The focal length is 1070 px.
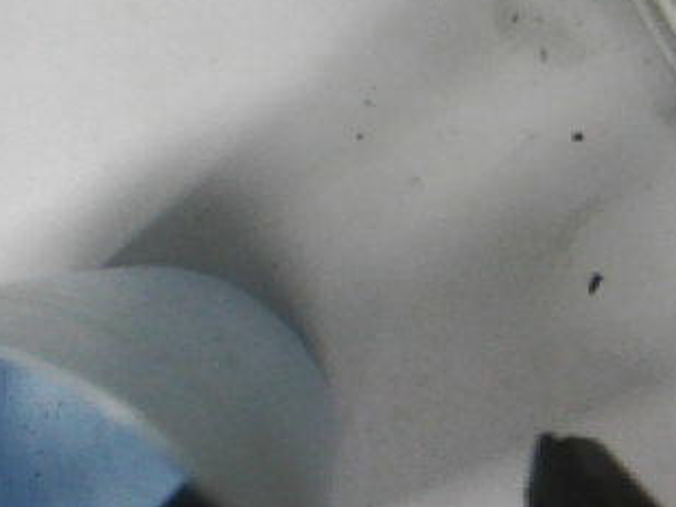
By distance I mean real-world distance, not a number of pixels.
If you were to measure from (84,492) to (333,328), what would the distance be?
0.05 meters

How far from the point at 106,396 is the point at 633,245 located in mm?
80

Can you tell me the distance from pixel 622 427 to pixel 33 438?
0.320 feet

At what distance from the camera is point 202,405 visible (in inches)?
5.52

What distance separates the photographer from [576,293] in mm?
164

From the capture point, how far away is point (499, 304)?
0.17m

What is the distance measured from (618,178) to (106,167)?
81 mm

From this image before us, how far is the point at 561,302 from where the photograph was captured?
164 millimetres

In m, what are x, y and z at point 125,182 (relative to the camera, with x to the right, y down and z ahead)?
(-0.034, -0.011, 0.176)

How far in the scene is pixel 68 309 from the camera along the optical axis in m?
0.16

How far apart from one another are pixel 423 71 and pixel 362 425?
2.27 inches

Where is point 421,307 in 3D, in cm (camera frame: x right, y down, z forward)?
(1.3, 0.9, 16.9)

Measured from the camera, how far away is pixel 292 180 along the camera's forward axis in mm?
170

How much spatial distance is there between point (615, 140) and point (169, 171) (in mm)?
70

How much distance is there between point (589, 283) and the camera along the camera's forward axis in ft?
0.54

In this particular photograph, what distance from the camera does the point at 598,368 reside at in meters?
0.17

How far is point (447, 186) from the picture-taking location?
0.17 metres

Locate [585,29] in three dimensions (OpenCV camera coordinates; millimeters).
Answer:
(37, -33, 158)
